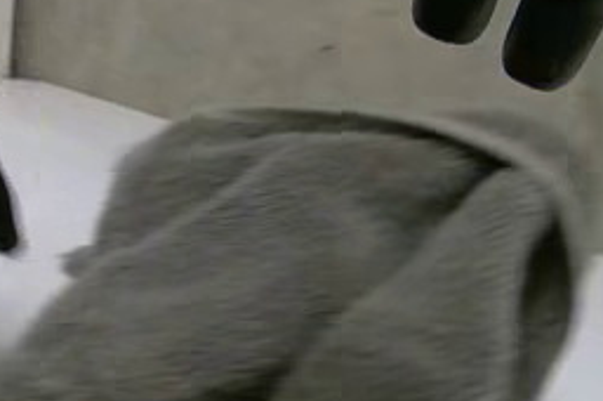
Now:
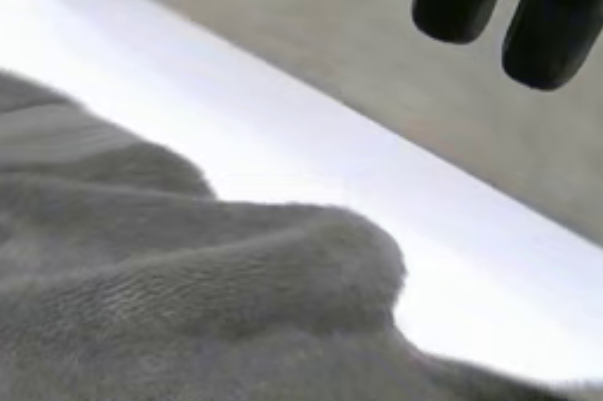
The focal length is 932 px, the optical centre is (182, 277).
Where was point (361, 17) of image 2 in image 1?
[323, 82]
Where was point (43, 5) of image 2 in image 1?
[16, 125]
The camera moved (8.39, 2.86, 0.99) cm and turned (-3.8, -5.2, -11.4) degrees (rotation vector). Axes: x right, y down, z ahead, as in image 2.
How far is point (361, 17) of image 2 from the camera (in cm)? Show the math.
In image 1: (323, 82)
Lens distortion: small
Corrected for the turn = (323, 82) rotated by (3.8, 5.2, 11.4) degrees = (457, 54)
Parallax in x = 457 - 361 = 96 px
Pixels from centre = 457 - 182 = 275 px
Depth = (focal length × move right - pixels from centre × move ahead) / parallax = (932 × 8.39 - 275 × 0.99) / 96 = (7819.48 - 272.25) / 96 = 7547.23 / 96 = 78.6 cm
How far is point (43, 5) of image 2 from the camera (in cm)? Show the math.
In image 1: (16, 125)
Lens distortion: small
Corrected for the turn = (16, 125) rotated by (3.8, 5.2, 11.4) degrees = (139, 41)
Parallax in x = 139 - 43 = 96 px
Pixels from centre = 139 - 182 = -43 px
Depth = (focal length × move right - pixels from centre × move ahead) / parallax = (932 × 8.39 - (-43) × 0.99) / 96 = (7819.48 - (-42.57)) / 96 = 7862.05 / 96 = 81.9 cm
